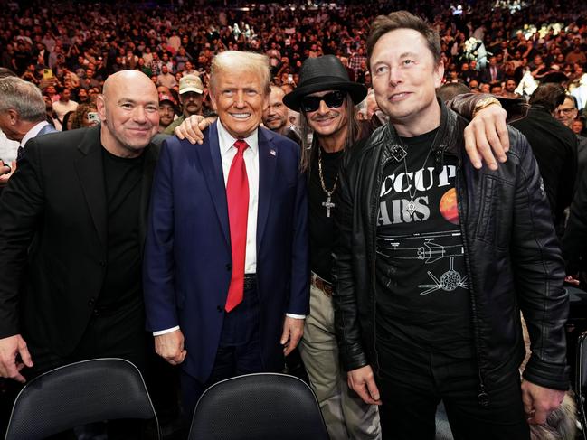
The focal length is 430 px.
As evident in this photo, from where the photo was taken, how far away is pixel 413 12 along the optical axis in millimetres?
21703

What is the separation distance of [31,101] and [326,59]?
1980 mm

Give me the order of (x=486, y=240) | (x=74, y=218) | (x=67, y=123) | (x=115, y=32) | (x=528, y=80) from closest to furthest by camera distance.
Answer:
(x=486, y=240)
(x=74, y=218)
(x=67, y=123)
(x=528, y=80)
(x=115, y=32)

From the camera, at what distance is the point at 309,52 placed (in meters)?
16.0

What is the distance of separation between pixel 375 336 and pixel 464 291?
39 centimetres

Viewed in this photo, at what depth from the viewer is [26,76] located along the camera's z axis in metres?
10.5

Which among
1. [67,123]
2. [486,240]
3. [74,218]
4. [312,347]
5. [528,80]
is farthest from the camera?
[528,80]

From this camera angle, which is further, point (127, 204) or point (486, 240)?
point (127, 204)

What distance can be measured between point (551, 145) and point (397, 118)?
6.90 feet

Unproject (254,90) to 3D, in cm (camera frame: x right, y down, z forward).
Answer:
(-18, -58, 192)

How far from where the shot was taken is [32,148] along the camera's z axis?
1998 millimetres

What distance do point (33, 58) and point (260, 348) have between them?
14.4 metres

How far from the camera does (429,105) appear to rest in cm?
158

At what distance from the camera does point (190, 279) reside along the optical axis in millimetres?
1935

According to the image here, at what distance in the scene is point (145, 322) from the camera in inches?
84.7

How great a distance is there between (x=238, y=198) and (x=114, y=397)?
946 mm

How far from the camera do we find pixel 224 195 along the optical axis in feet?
6.24

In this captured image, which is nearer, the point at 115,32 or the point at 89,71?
the point at 89,71

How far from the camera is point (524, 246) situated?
4.87ft

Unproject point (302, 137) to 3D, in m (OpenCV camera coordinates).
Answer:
(0.05, -0.44, 2.27)

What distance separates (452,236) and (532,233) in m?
0.26

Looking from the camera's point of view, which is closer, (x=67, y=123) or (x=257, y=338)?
(x=257, y=338)

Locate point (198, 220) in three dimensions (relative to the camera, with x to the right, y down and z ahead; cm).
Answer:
(-42, 0, 189)
